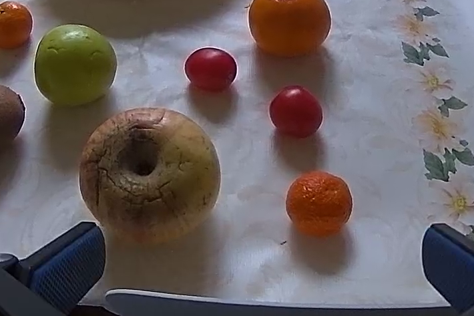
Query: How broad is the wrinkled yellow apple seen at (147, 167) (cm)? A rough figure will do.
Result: Roughly 7 centimetres.
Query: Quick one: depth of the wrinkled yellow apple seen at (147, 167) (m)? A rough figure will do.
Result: Roughly 0.24 metres.
